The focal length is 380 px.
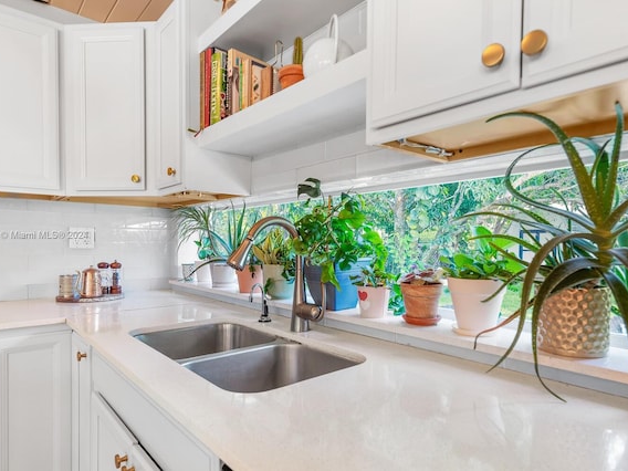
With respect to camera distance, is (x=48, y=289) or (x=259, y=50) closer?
(x=259, y=50)

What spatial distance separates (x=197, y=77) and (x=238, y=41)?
10.1 inches

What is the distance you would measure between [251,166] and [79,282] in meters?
1.18

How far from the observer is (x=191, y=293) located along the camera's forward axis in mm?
2292

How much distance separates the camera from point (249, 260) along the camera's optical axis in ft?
5.89

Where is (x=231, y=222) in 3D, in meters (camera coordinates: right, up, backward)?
(-0.50, 0.08, -2.29)

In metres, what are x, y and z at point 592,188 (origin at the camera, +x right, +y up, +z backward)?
(0.53, 0.09, -0.76)

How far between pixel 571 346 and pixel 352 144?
93 cm

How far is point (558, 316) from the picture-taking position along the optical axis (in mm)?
845

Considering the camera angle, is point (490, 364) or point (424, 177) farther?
point (424, 177)

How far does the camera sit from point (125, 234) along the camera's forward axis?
242 centimetres

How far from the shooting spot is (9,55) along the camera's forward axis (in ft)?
5.84

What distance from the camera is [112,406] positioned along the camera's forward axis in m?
1.17

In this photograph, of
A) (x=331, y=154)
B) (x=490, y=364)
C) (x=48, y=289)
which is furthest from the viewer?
(x=48, y=289)

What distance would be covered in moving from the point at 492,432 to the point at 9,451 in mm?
1828

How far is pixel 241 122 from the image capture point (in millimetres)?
1447

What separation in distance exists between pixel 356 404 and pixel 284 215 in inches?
52.3

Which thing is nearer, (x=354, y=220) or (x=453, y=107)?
(x=453, y=107)

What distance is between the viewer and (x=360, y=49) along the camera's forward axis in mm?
1378

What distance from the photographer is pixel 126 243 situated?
7.94 feet

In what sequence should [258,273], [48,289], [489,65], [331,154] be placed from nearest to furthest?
1. [489,65]
2. [331,154]
3. [258,273]
4. [48,289]

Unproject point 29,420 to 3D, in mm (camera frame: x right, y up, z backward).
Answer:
(-1165, -757, -1537)

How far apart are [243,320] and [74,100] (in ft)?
4.78
